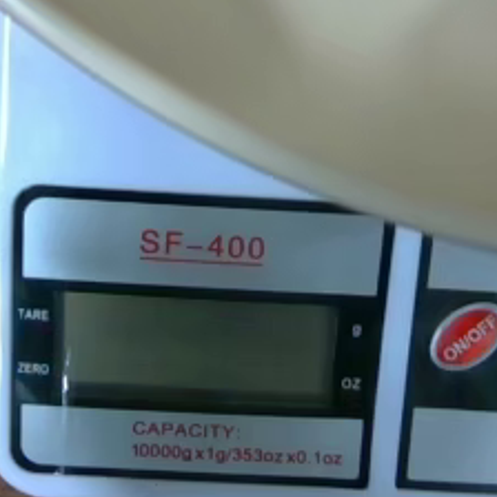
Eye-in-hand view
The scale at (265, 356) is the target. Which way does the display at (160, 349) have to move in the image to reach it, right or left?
right
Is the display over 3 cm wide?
no
